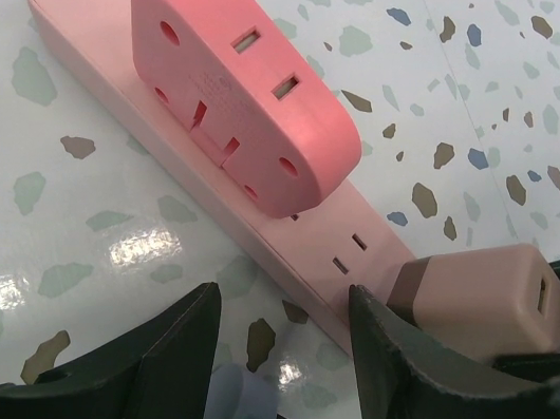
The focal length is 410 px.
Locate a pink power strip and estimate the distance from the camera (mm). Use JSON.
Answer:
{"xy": [310, 237], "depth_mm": 149}

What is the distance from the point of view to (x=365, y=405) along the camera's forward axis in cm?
10.8

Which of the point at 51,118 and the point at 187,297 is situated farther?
the point at 51,118

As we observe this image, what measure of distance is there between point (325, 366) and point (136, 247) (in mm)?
91

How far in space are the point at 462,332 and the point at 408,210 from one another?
9.9cm

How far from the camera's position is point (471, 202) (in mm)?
220

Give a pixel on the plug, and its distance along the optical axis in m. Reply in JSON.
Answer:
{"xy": [484, 301], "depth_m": 0.102}

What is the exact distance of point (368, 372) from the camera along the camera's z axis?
101 millimetres

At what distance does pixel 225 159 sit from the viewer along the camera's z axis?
12.5 cm

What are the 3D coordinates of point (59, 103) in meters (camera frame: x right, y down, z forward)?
(-0.080, -0.038, 0.156)

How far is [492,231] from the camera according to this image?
221mm

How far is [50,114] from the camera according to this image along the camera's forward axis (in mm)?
154

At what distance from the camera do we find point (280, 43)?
0.091 m

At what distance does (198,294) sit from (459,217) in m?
0.150

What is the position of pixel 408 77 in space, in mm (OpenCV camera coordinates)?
(70, -72, 222)

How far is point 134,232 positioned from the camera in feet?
0.511

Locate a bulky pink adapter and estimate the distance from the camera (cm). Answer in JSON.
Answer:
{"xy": [241, 84], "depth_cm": 8.8}

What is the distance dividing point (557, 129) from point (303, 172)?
0.817ft

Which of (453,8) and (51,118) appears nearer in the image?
(51,118)

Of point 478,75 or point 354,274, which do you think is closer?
point 354,274
